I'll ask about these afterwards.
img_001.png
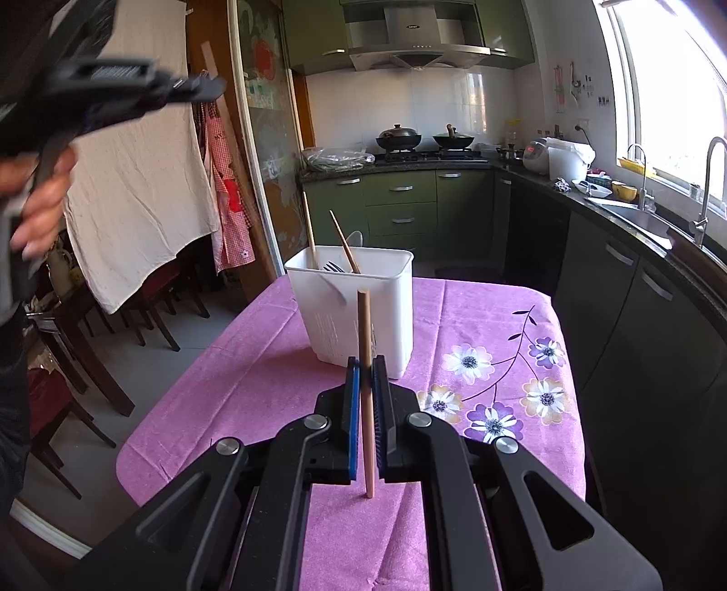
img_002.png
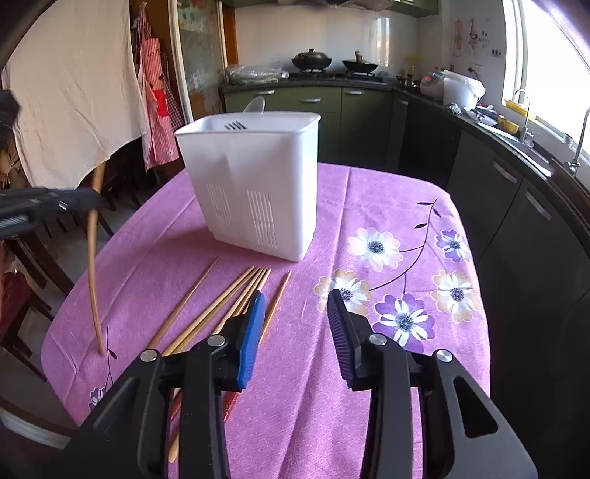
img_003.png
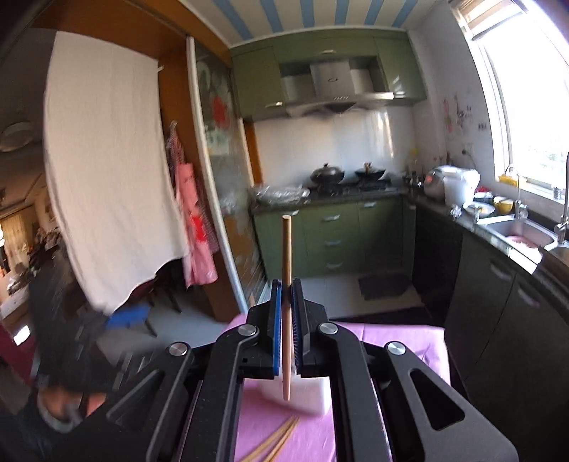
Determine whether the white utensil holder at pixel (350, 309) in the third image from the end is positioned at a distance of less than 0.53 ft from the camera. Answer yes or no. No
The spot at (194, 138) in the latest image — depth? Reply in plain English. The spot at (194, 138) in the latest image sits about 3.9 ft away.
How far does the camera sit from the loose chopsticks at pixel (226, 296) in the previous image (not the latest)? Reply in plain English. That's 0.8 ft.
